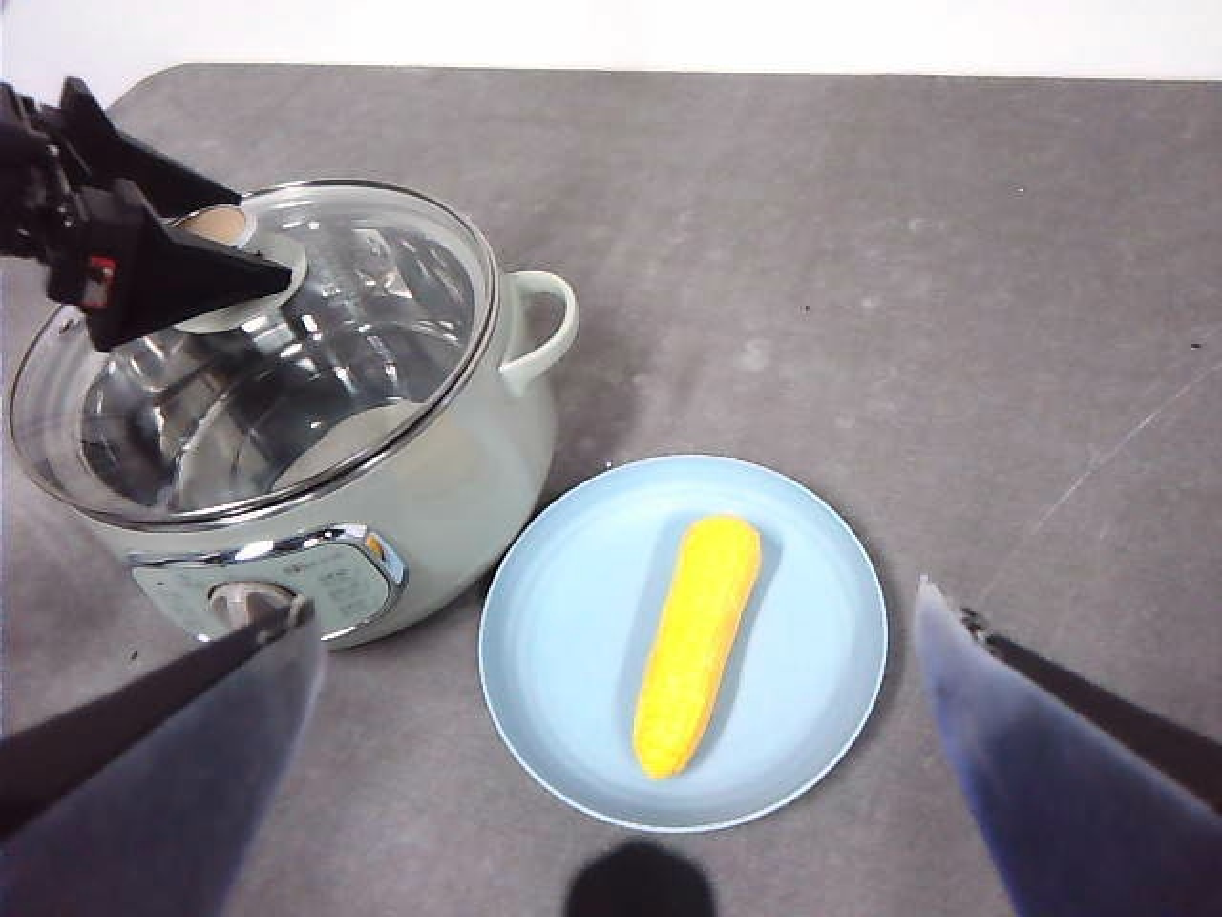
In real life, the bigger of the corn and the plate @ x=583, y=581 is the plate.
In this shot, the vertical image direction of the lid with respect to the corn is up.
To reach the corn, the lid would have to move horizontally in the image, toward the right.
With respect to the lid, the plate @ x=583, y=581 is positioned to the right in the frame.
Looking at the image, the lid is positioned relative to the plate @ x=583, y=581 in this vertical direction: up.
